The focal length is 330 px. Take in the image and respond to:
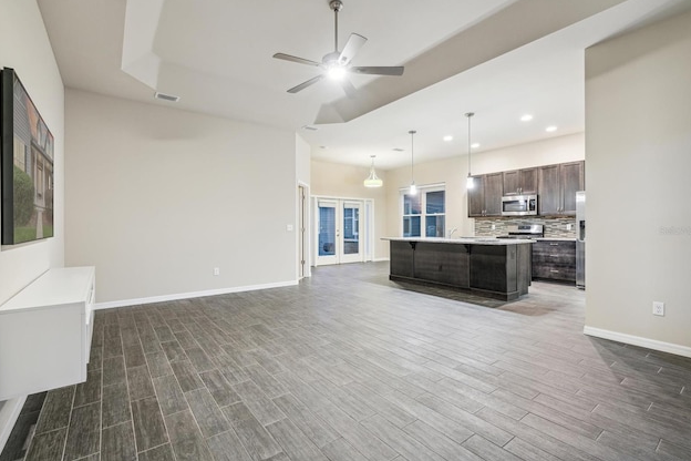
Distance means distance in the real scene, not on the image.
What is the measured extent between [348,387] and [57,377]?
5.83ft

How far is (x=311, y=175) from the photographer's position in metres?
9.32

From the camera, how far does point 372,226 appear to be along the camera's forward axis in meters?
10.7

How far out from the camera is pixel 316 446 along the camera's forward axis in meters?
1.77

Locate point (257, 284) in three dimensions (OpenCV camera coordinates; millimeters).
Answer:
(-1619, 985, 6021)

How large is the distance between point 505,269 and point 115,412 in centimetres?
495

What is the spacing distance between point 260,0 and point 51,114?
8.20 feet

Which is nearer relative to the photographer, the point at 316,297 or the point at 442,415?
the point at 442,415

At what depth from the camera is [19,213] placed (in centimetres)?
207

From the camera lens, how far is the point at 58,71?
388 cm

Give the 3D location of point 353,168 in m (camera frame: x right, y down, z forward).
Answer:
(0.26, -1.92, 10.26)

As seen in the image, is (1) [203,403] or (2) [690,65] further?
(2) [690,65]

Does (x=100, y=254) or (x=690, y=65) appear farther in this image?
(x=100, y=254)

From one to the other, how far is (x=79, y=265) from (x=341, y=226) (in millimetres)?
6607

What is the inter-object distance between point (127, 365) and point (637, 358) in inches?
173

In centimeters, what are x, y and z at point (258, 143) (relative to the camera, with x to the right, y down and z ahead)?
(-161, -161, 608)

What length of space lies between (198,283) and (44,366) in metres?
3.67

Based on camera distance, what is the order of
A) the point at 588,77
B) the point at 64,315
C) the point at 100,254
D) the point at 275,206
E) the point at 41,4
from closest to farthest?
the point at 64,315 < the point at 41,4 < the point at 588,77 < the point at 100,254 < the point at 275,206

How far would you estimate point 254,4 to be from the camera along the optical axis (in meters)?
3.12

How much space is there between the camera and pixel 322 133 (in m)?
6.64

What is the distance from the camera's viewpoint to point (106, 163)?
467cm

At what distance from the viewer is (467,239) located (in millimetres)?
5786

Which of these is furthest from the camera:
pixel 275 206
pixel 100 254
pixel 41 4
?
pixel 275 206
